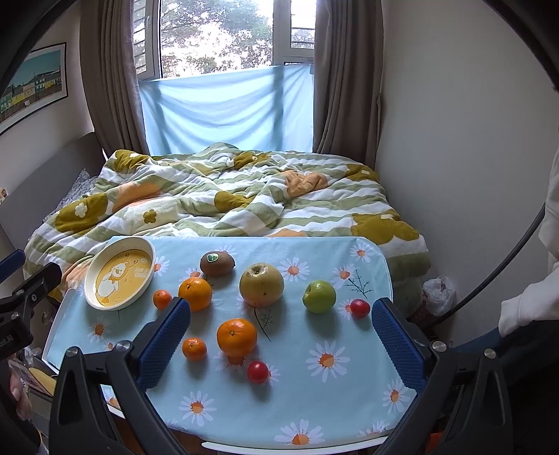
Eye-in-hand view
Depth-wise, the yellow apple located at (261, 284) or the plastic bag: which comes first?
A) the plastic bag
B) the yellow apple
=> B)
Camera-to-kiwi range?
A) 16.3 centimeters
B) 57.2 centimeters
C) 24.8 centimeters
D) 37.7 centimeters
=> D)
The green apple located at (318, 295) and the rumpled green-striped quilt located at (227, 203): which one is nearer to the camera?
A) the green apple
B) the rumpled green-striped quilt
=> A)
How wide is the yellow apple located at (261, 284), for grasping purposes?
A) 3.6 centimeters
B) 14.6 centimeters
C) 7.2 centimeters
D) 29.6 centimeters
=> C)
